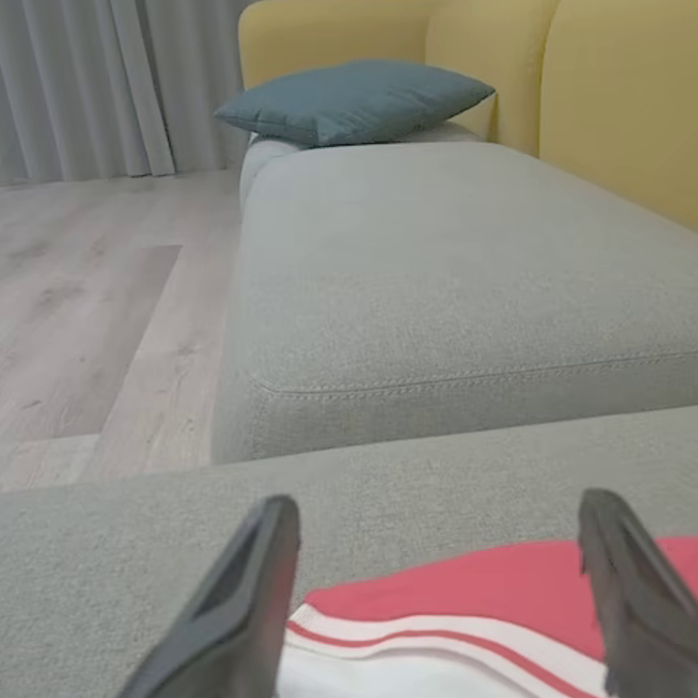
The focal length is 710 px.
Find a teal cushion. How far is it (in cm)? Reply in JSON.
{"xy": [353, 99], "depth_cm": 150.6}
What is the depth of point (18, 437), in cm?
116.7
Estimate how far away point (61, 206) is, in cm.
280.5
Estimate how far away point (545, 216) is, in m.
0.83
